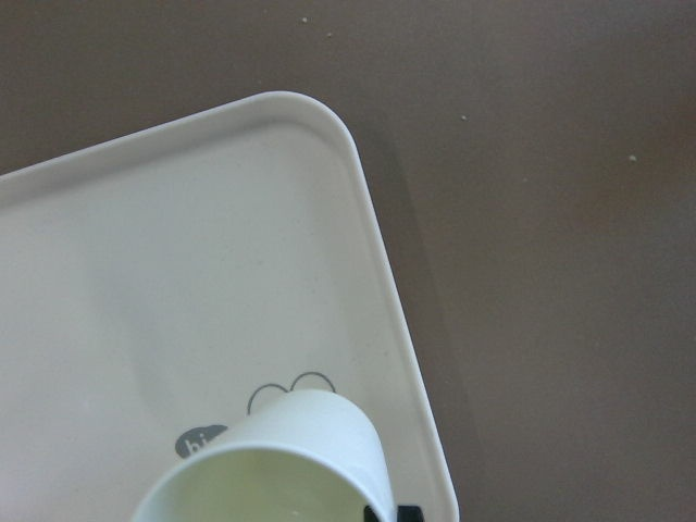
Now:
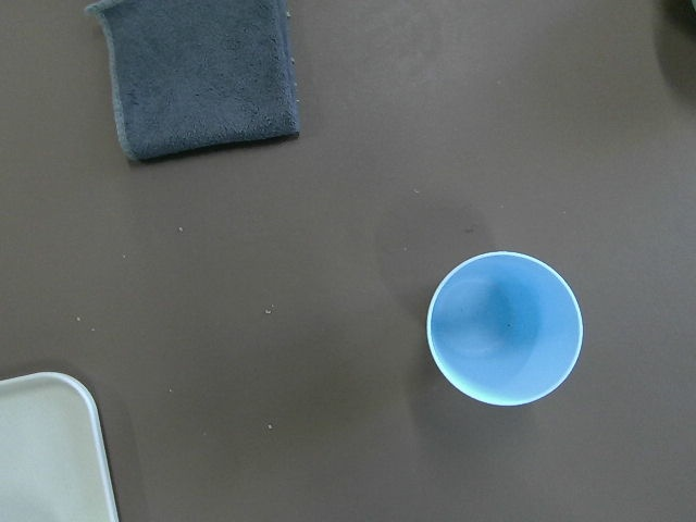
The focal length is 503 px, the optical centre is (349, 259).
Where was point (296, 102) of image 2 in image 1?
out of view
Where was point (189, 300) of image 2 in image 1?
out of view
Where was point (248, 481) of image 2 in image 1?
[600, 247]
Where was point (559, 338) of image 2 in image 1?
out of view
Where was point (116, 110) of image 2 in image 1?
out of view
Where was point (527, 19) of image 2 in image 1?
out of view
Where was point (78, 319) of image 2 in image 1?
[304, 21]
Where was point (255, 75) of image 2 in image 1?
out of view
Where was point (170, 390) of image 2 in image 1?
[462, 118]
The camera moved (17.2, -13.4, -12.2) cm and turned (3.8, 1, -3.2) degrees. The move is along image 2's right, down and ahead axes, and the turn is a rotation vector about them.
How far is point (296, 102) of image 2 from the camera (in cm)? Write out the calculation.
Match in image 1: out of view, so can't triangulate
Depth by eye ≈ 34.6 cm
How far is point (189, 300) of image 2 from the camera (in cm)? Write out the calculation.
Match in image 1: out of view, so can't triangulate
Depth by eye ≈ 34.8 cm
